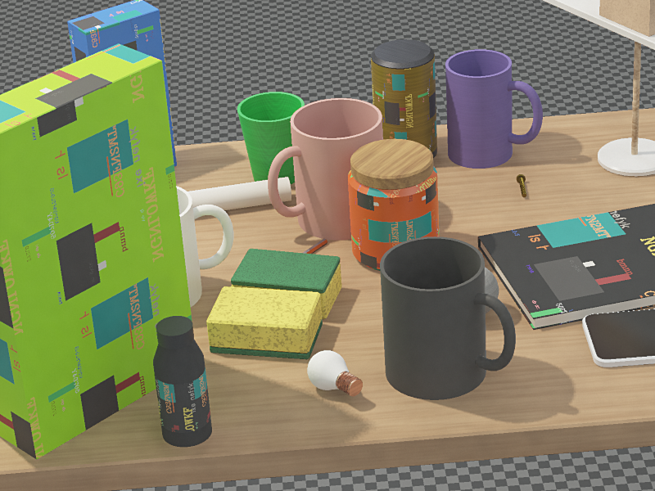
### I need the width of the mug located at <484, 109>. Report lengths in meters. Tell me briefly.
Maybe 0.1 metres.

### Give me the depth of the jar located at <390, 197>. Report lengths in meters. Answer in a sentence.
It's about 1.7 metres away.

